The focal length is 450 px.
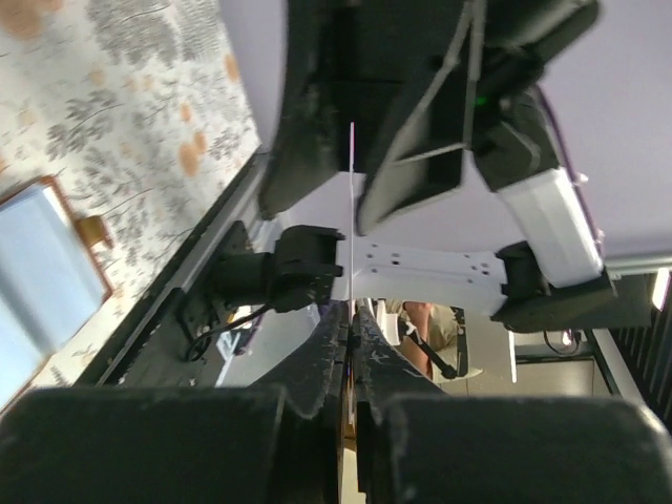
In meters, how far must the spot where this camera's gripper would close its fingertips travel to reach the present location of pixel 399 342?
1.463

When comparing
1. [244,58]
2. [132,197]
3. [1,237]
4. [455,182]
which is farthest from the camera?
[244,58]

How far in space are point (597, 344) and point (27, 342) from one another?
5.234 m

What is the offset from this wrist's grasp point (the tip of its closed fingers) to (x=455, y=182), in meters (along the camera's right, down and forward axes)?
(0.056, -0.056, 0.077)

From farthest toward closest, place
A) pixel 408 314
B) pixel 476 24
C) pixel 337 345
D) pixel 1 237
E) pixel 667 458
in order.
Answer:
pixel 408 314 → pixel 1 237 → pixel 476 24 → pixel 337 345 → pixel 667 458

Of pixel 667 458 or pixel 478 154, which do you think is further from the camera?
pixel 478 154

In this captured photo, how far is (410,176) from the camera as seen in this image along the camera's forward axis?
210 mm

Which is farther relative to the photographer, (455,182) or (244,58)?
(244,58)

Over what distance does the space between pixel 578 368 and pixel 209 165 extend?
506.1 centimetres

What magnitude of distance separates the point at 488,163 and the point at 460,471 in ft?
1.051

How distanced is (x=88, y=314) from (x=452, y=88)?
0.978ft

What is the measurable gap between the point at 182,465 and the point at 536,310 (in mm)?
505

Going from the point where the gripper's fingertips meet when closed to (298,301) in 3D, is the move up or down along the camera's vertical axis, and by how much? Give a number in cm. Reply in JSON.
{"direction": "down", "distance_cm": 3.4}

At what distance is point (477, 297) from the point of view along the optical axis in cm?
49.7

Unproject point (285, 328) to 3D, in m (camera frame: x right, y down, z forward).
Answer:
(-0.083, 0.127, 0.754)

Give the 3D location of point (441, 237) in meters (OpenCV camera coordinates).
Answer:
(0.199, -0.026, 0.841)

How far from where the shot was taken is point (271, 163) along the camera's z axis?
0.206 meters

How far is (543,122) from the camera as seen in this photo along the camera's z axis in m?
0.311

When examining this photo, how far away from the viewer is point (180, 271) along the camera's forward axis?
18.95 inches

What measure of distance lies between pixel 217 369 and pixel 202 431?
0.521m

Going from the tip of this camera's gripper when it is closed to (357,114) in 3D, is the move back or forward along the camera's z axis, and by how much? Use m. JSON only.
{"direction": "forward", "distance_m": 0.091}

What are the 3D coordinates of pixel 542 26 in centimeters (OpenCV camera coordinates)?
(12.1, -13.2, 25.9)

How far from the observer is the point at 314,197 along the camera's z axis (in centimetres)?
83.3

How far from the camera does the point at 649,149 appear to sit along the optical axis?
2.272 ft

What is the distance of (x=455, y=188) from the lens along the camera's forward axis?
225 millimetres

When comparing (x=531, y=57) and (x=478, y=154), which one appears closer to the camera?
(x=531, y=57)

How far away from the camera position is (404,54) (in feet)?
0.672
